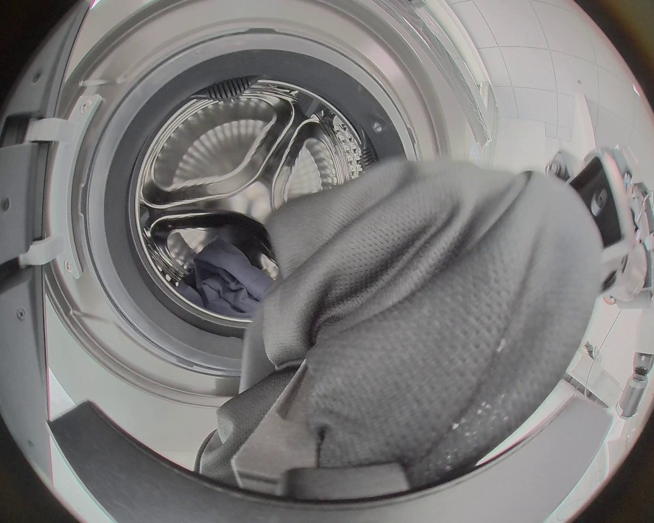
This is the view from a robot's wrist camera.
### Where along the depth axis is the spot at (218, 213), counting from the camera?
A) 539 millimeters B) 335 millimeters
B)

### How far away does the spot at (205, 265) sit from the point where this was shot?
A) 415 millimeters B) 178 millimeters C) 272 millimeters D) 632 millimeters
C)

### What's the depth of the spot at (208, 188) in this frame?
A) 306 millimeters B) 193 millimeters C) 122 millimeters D) 77 millimeters
A)

### I want to know how far the spot at (256, 128) is from the camera.
A) 312 millimeters B) 192 millimeters
A)

### What margin of depth does the spot at (299, 168) have over the spot at (237, 344)?
A) 288 millimeters B) 196 millimeters C) 424 millimeters
B)

### Give me the depth of the spot at (208, 328).
A) 378 millimeters B) 90 millimeters C) 775 millimeters D) 184 millimeters
D)

### Work out how far the spot at (208, 188) is from the spot at (205, 265).
A) 164 millimeters B) 319 millimeters
A)

